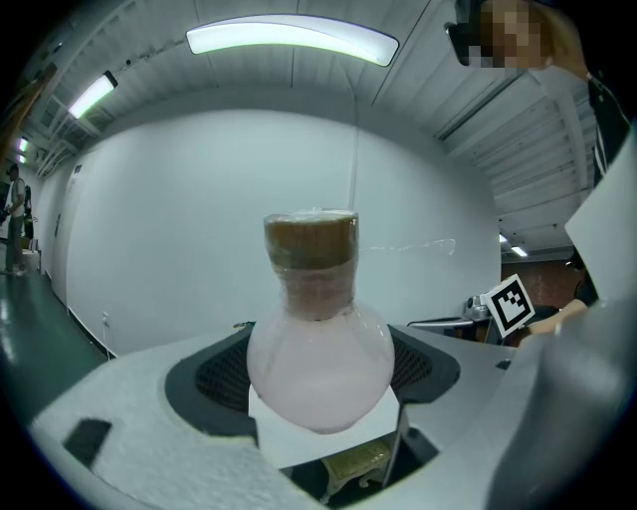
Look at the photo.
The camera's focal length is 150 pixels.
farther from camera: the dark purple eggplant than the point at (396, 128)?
no dark purple eggplant in view
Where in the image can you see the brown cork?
(311, 236)
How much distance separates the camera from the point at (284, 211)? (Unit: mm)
781
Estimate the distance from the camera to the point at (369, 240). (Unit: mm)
838
